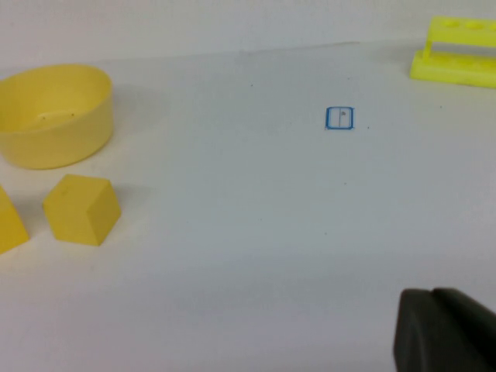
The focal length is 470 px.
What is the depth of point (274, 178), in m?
0.409
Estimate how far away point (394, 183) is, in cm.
39.5
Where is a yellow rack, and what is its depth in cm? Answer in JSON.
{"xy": [438, 66], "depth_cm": 50.9}
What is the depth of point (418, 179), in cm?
39.6
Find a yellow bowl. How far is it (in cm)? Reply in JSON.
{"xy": [56, 108], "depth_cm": 50.1}
